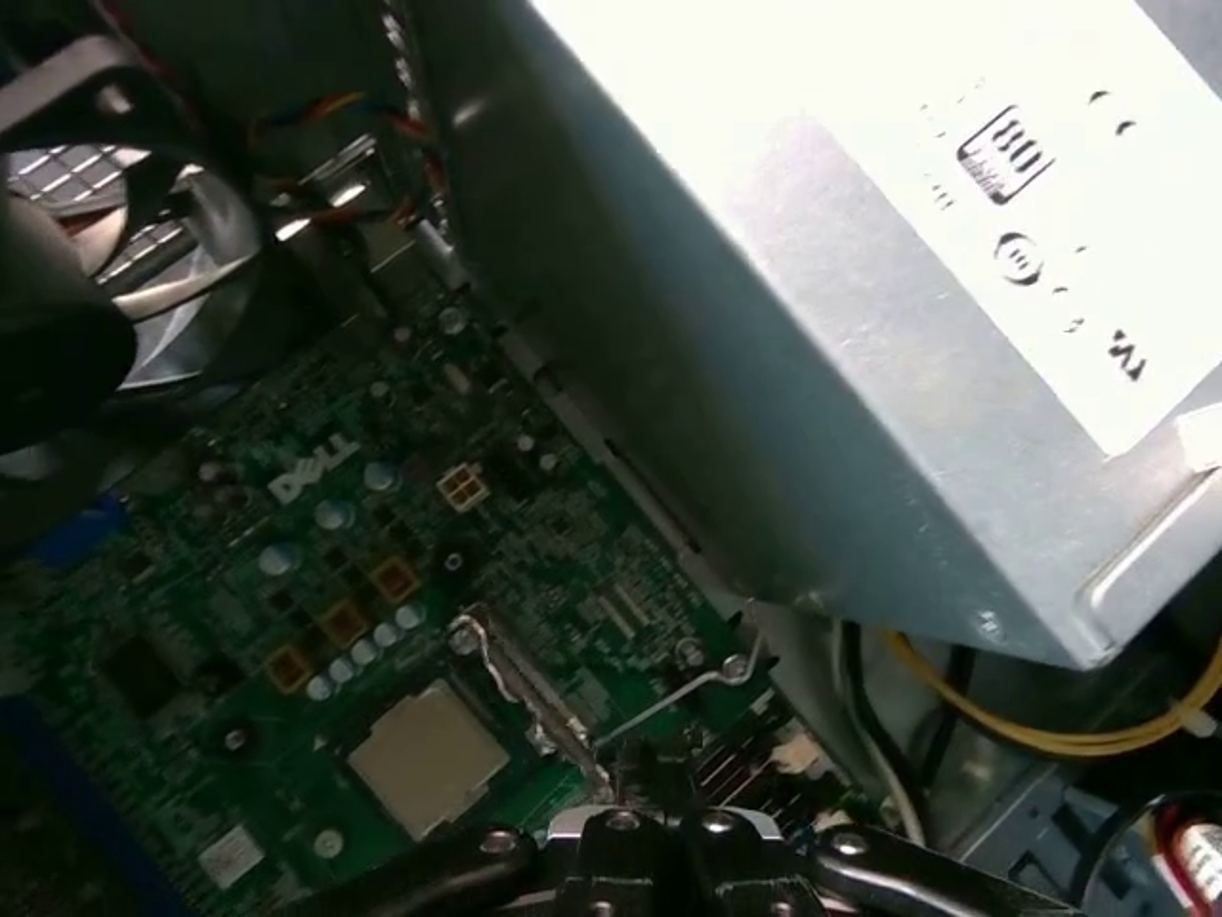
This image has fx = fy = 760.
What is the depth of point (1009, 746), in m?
0.238
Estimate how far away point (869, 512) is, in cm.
10.6
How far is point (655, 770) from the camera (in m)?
0.134
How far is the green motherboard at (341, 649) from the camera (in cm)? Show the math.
Real size ≈ 16.0 cm
Edges: (125, 816), (590, 459)
Apparent size = √((590 - 125)² + (816 - 459)²) = 586 px
Depth = focal length × real size / apparent size = 760 × 16.0 / 586 = 20.8 cm
